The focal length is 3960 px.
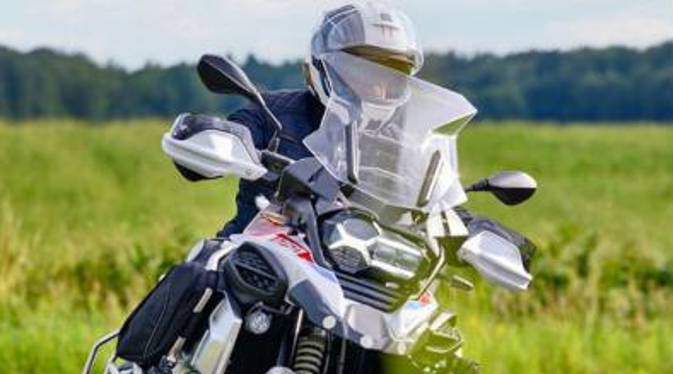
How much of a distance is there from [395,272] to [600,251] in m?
36.5

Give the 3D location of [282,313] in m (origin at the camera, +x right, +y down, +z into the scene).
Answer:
(-0.16, 0.38, 11.96)

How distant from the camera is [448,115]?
1293 cm

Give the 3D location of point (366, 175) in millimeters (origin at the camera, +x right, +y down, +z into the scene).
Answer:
(93, -37, 12368)

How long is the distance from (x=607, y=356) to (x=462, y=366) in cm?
2797

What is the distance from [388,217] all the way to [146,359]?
911 millimetres

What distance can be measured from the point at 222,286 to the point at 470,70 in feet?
86.2

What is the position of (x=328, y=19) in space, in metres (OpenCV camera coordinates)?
(-0.03, -0.55, 12.95)

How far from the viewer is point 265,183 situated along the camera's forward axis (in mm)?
12816

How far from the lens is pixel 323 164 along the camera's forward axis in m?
12.3

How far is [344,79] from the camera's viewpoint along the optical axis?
1277 centimetres

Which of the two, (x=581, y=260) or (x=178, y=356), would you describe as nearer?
(x=178, y=356)

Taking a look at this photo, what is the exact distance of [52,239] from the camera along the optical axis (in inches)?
1971

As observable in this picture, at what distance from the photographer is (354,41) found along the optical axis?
12728 mm

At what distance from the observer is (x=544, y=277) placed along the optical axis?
4632 centimetres

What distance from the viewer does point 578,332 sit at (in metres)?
41.4

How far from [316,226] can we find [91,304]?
25866 mm

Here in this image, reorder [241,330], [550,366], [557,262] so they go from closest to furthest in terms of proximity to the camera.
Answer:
[241,330] → [550,366] → [557,262]

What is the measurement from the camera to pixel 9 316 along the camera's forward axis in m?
37.4

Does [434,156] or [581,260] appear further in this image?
[581,260]

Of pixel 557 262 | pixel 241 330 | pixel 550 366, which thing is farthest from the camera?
pixel 557 262

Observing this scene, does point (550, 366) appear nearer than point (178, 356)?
No

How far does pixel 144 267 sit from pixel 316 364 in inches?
1223
